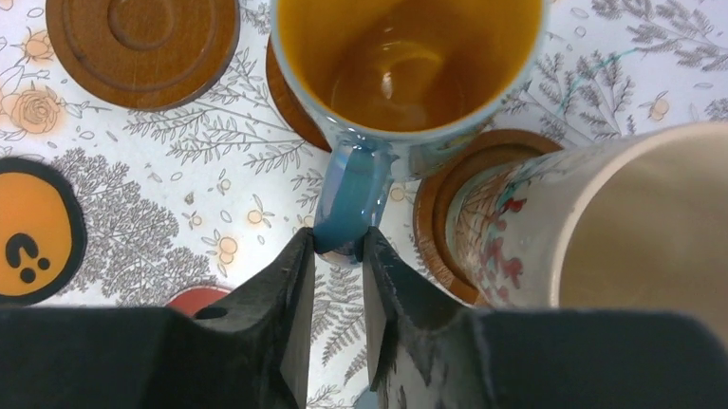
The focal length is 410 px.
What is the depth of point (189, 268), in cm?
25.1
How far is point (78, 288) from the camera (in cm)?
25.1
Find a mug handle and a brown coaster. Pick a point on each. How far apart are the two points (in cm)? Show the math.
Mug handle: at (358, 180), depth ≈ 12.8 cm
Brown coaster: at (142, 14), depth ≈ 23.9 cm
Gap in the image plane ≈ 15.7 cm
Depth gap = 23.9 − 12.8 = 11.1 cm
Distance = √(gap in the image plane² + depth gap²) = √(15.7² + 11.1²) = 19.2 cm
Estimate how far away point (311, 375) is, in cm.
25.5
